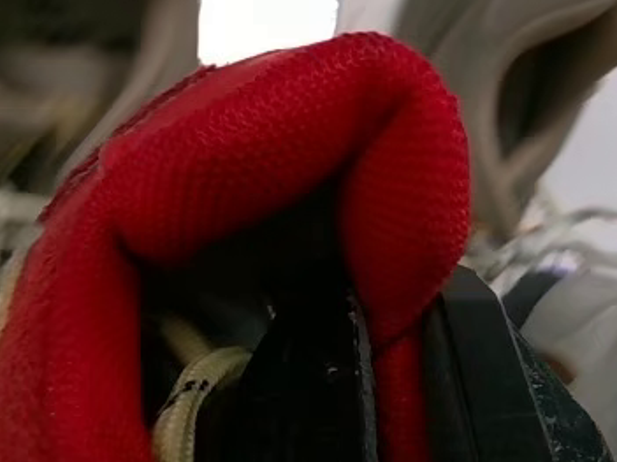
What's the camera's distance to the point at (97, 180)?
7.1 cm
What's the camera's distance to the point at (122, 403)?
6.7 cm
What's the camera's distance to the point at (447, 287)?
8.0 cm
What's the camera's distance to the point at (421, 187)?
6.9 cm
What's the camera's distance to the point at (440, 232)?
7.0 cm
What's the camera's distance to the point at (171, 403)?
7.3 cm
